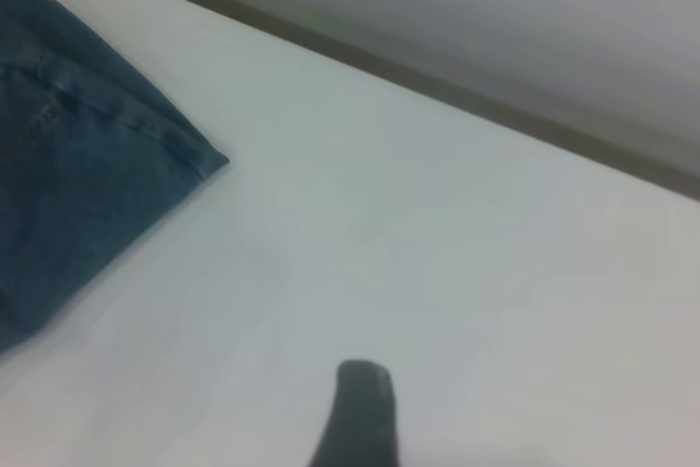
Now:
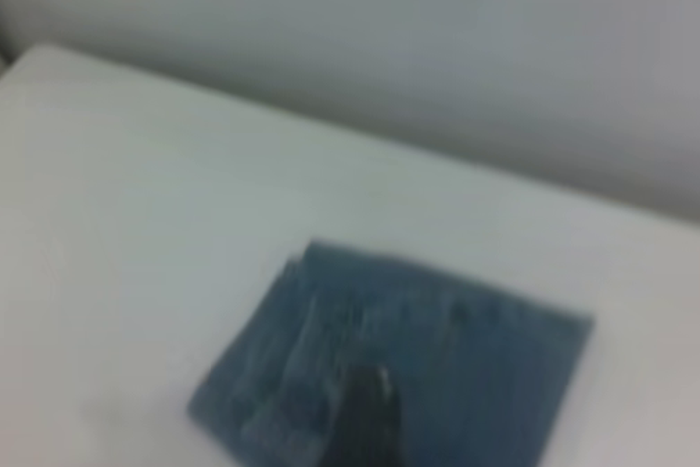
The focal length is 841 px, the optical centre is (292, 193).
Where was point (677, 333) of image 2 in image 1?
[423, 259]
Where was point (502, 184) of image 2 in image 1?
[238, 56]
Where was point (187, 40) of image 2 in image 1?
out of view
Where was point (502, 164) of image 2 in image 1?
[250, 12]
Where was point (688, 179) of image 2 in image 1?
[458, 50]
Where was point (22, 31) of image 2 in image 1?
out of view
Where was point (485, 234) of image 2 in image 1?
[212, 126]
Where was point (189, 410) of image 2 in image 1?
out of view
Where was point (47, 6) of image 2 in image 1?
out of view
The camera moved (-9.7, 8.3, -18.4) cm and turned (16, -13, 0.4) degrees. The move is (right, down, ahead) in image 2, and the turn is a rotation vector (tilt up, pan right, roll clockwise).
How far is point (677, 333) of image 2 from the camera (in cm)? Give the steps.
Same point in image 1: (423, 259)
Lens distortion: small
Without the rotation = (423, 259) rotated by (-16, 13, -0.4) degrees = (648, 520)
Disparity in y = 520 − 333 = 187 px
Pixels from centre = 520 − 193 = 327 px
Depth = (focal length × move down − pixels from centre × move ahead) ÷ disparity = (841 × 8.3 − 327 × (-18.4)) ÷ 187 = (6980.3 − (-6016.8)) ÷ 187 = 12997.1 ÷ 187 = 69.5 cm
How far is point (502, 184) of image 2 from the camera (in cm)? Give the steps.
Same point in image 1: (238, 56)
Lens distortion: small
Without the rotation = (238, 56) rotated by (-16, 13, -0.4) degrees = (431, 293)
Disparity in y = 293 − 184 = 109 px
Pixels from centre = 293 − 193 = 100 px
Depth = (focal length × move down − pixels from centre × move ahead) ÷ disparity = (841 × 8.3 − 100 × (-18.4)) ÷ 109 = (6980.3 − (-1840)) ÷ 109 = 8820.3 ÷ 109 = 80.9 cm
